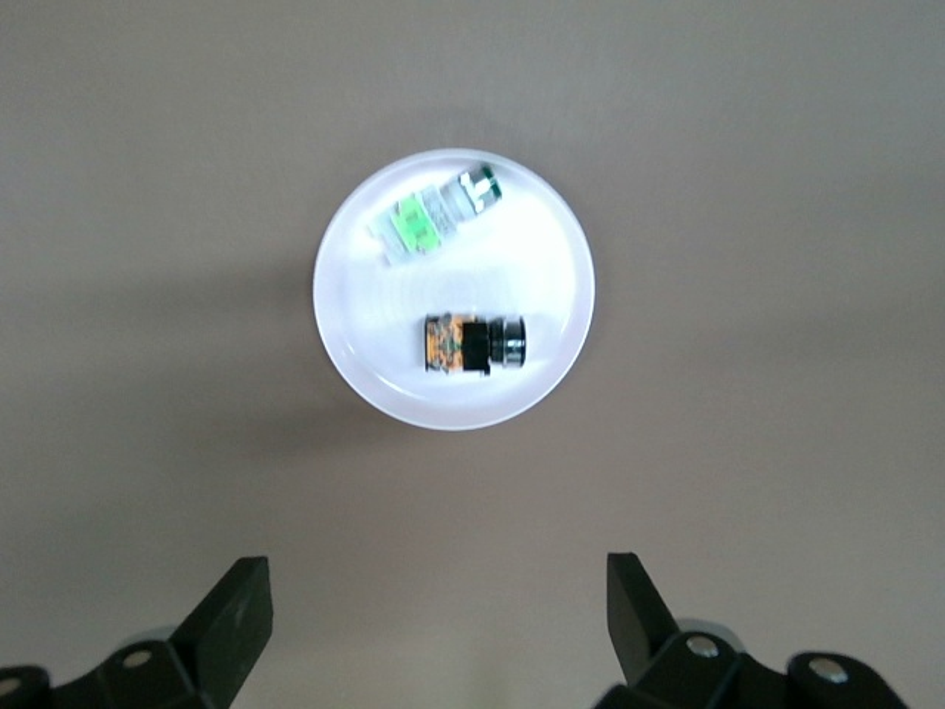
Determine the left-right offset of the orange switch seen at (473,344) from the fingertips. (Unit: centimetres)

Approximately 1.1 cm right.

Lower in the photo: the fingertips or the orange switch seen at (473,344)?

In the photo, the fingertips appear lower than the orange switch seen at (473,344).

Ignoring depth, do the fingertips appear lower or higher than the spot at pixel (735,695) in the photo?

In the photo, the fingertips appear higher than the spot at pixel (735,695).

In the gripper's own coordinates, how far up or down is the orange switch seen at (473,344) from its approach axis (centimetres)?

Target offset 4.3 cm up.

